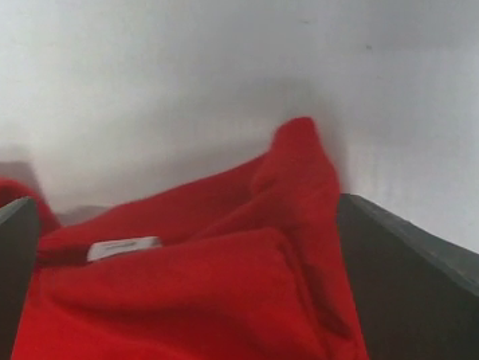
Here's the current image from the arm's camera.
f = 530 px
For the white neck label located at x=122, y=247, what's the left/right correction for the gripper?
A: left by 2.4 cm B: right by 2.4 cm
A
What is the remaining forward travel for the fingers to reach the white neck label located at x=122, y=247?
1.4 cm.
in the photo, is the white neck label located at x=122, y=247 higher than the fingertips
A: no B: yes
A
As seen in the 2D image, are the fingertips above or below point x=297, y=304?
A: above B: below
A
